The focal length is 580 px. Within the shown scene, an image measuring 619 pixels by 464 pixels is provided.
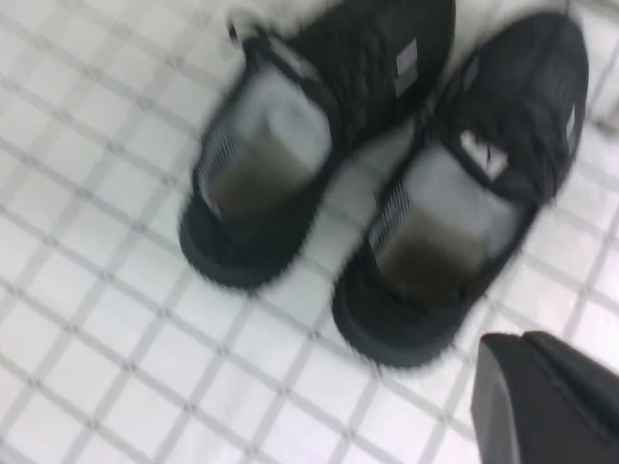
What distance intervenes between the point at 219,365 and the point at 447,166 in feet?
0.654

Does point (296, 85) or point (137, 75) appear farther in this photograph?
point (137, 75)

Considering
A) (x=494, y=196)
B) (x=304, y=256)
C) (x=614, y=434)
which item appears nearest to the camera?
(x=614, y=434)

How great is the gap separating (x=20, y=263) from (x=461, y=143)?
318 mm

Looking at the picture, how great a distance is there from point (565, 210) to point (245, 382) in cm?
26.3

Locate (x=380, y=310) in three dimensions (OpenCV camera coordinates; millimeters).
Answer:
(44, 48, 359)

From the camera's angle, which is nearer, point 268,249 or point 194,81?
point 268,249

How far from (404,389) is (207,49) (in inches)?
12.00

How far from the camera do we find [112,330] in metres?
0.405

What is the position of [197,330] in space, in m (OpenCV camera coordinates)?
(-0.078, 0.069, 0.405)

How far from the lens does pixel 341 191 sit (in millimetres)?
441

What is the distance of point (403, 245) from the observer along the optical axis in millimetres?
343

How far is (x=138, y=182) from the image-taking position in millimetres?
442

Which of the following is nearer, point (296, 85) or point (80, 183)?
point (296, 85)

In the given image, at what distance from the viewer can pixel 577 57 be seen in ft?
1.257

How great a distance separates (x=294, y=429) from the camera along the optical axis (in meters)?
0.383

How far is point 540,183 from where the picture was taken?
0.347 meters

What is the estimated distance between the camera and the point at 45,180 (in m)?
0.443

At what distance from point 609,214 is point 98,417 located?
1.272 feet

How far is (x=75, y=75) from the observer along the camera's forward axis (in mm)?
473

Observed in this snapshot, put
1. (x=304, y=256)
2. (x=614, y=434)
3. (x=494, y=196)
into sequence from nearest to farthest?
1. (x=614, y=434)
2. (x=494, y=196)
3. (x=304, y=256)

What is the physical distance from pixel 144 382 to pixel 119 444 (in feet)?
0.137

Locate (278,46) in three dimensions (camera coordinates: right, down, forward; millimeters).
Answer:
(-18, -110, 348)
